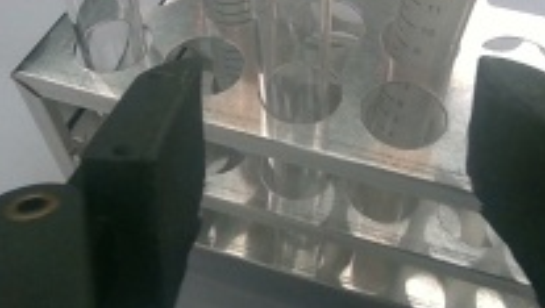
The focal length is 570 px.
Weighing the spot at pixel (x=343, y=204) against the spot at pixel (x=117, y=156) for camera distance, the nearer is the spot at pixel (x=117, y=156).
From the lens, the spot at pixel (x=290, y=204) is about 14.6 cm away.
Of the spot at pixel (x=362, y=64) and the spot at pixel (x=509, y=219), the camera is closer to the spot at pixel (x=509, y=219).
